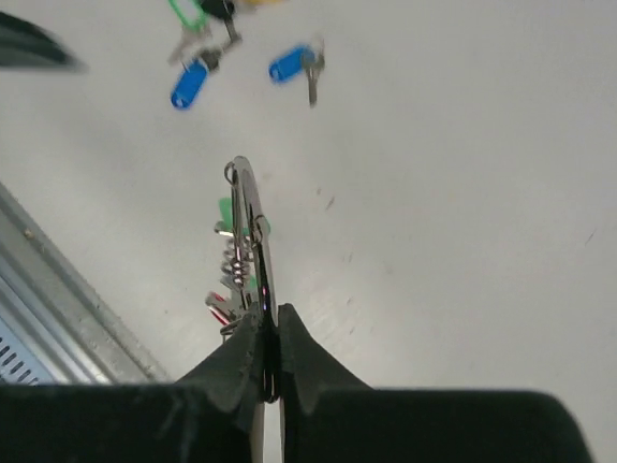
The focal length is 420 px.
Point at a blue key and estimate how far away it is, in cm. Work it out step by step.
Pixel: (287, 67)
Endpoints: (271, 76), (313, 50)
Apparent span = sqrt((313 - 271)^2 + (76 - 50)^2) = 49 px
Real span ≈ 4.8 cm
Distance = focal length * real span / apparent span = 420 * 4.8 / 49 = 41.1 cm
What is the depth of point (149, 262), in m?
0.411
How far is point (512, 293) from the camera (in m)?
0.418
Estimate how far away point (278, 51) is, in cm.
40.6
